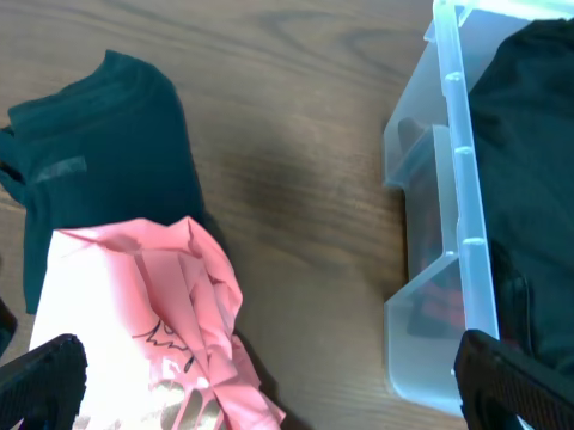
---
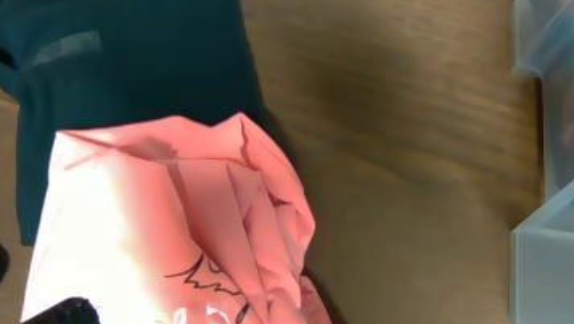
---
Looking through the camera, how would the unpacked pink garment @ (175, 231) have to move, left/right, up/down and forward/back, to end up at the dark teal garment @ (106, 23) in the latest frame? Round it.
left 6 centimeters, then up 10 centimeters, then forward 7 centimeters

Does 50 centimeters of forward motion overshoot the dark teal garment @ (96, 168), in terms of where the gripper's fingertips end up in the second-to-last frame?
yes

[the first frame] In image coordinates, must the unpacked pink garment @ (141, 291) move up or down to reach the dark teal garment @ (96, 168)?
up

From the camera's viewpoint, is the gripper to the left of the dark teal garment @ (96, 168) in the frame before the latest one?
no

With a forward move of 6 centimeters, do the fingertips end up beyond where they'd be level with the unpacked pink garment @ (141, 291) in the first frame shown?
no

